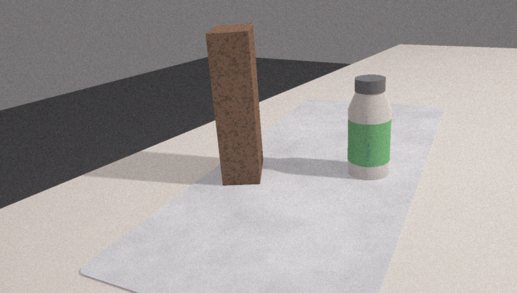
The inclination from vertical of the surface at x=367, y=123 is 1 degree.
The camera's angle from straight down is 69 degrees.
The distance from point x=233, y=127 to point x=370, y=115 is 13.6cm.
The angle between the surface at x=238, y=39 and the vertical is 0 degrees.
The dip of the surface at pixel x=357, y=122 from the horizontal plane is 89 degrees.
